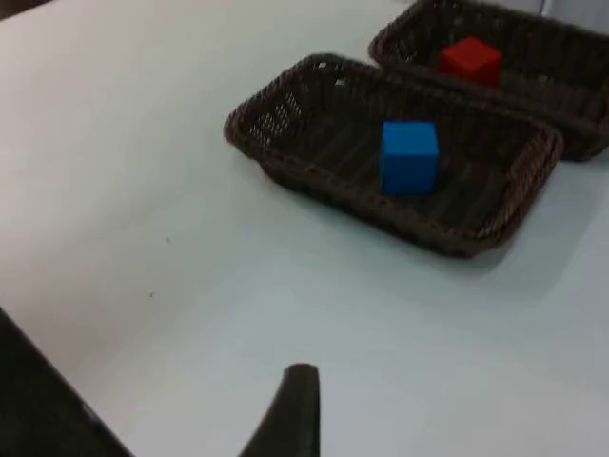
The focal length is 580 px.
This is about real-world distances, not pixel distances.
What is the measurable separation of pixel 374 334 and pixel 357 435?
0.088m

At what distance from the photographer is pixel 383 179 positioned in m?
0.563

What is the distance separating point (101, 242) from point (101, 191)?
0.073 m

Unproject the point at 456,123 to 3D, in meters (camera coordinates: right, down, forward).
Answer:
(0.157, -0.126, 0.601)

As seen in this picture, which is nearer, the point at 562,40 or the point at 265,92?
the point at 265,92

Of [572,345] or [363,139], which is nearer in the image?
[572,345]

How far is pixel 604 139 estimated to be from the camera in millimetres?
559

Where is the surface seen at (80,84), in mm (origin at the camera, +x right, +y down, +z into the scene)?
(-280, -202, 735)

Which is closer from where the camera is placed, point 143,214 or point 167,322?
point 167,322

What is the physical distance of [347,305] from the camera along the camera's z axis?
1.626ft

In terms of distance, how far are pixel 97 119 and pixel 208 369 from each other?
1.229ft

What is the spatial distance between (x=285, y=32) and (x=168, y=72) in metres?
0.181

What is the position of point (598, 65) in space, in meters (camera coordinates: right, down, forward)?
(0.339, -0.207, 0.674)

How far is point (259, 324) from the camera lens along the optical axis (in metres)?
0.483

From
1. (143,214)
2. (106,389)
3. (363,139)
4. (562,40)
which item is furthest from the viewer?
(562,40)

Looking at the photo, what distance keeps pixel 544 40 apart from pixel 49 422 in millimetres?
655

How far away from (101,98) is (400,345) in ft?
1.582

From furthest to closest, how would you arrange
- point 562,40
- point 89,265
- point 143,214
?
1. point 562,40
2. point 143,214
3. point 89,265

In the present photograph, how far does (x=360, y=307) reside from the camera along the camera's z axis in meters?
0.494

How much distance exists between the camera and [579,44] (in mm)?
675

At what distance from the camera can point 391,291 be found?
505 millimetres

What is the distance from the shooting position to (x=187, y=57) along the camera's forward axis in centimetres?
77.8

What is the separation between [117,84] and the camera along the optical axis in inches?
28.97
